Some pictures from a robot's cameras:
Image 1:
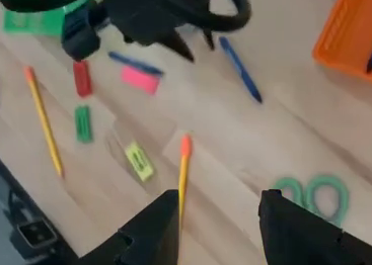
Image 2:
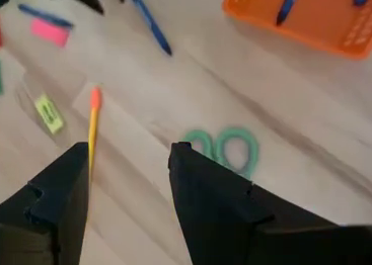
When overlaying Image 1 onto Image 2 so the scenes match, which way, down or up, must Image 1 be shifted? Up
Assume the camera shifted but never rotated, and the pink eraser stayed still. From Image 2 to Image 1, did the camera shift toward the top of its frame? Yes
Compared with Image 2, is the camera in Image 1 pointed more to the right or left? Left
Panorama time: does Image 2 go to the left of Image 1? No
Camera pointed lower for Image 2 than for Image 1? Yes
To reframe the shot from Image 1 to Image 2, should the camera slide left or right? Right
